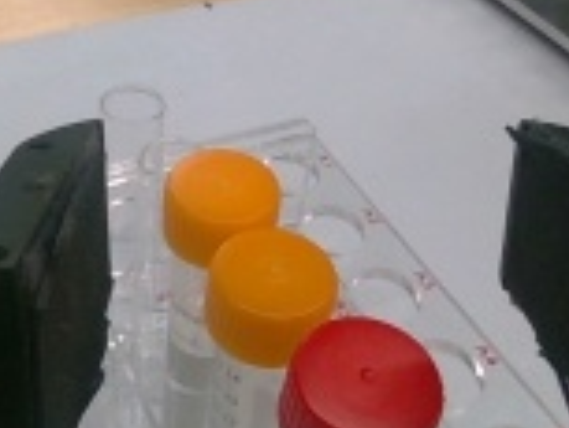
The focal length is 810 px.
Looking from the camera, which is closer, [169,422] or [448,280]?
[169,422]

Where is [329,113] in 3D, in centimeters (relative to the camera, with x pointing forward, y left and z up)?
(36.4, -2.0, 4.5)

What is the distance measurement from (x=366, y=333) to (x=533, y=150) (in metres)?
0.033

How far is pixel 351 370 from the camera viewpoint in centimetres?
10.8

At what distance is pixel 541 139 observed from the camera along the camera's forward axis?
0.106 meters

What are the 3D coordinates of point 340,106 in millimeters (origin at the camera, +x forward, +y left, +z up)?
(370, -25, 50)

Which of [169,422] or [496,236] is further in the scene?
[496,236]

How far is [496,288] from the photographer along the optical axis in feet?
0.982

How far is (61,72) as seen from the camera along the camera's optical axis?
14.23 inches

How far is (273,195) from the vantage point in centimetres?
14.0

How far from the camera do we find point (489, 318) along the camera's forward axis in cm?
28.8

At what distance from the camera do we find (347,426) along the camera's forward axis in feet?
0.336

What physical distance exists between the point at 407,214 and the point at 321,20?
14.8 cm

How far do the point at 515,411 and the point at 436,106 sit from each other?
8.79 inches

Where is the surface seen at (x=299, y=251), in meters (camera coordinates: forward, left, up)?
(0.131, -0.002, -0.006)

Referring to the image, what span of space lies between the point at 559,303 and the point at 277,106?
272 mm

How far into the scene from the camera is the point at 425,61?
1.330 ft

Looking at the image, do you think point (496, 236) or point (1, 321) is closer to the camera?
point (1, 321)

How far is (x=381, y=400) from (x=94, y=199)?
4.4 cm

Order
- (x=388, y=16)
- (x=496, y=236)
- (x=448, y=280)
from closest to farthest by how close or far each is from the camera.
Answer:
(x=448, y=280)
(x=496, y=236)
(x=388, y=16)

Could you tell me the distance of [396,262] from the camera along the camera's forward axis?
8.05 inches

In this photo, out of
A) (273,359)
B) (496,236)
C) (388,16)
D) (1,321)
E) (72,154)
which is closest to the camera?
(1,321)

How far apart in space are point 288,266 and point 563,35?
0.332 metres
